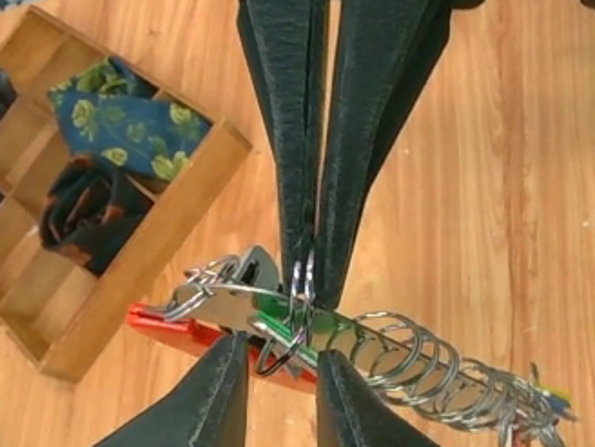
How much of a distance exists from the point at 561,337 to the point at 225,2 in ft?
1.521

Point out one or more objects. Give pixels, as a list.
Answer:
- red keyring (162, 327)

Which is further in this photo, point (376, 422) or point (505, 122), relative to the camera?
point (505, 122)

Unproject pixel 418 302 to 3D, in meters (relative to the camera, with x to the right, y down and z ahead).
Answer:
(0.086, 0.057, 0.505)

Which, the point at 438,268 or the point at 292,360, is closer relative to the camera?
the point at 292,360

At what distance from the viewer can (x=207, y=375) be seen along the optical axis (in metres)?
0.117

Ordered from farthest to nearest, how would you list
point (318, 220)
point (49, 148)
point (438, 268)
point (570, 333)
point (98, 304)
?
point (49, 148), point (98, 304), point (438, 268), point (570, 333), point (318, 220)

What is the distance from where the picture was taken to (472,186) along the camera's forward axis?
52.2cm

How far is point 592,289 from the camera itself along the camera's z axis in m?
0.457

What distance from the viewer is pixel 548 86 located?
0.528 metres

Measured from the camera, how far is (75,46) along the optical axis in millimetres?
739

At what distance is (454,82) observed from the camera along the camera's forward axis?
56.5 centimetres

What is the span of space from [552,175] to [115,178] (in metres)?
0.337

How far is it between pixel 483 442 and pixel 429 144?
22.6 centimetres

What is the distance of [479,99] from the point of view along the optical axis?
54.9 centimetres

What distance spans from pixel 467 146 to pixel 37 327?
0.414 metres

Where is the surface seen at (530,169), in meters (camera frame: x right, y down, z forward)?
(0.165, -0.037, 0.508)

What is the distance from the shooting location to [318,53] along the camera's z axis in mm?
130
